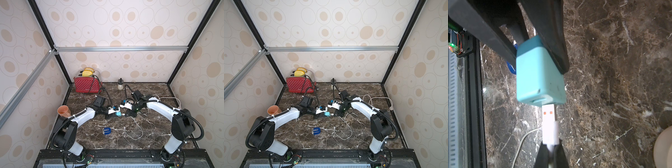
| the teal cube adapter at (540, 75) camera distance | 6.6 cm |
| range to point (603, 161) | 18.7 cm |
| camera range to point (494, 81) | 26.5 cm |
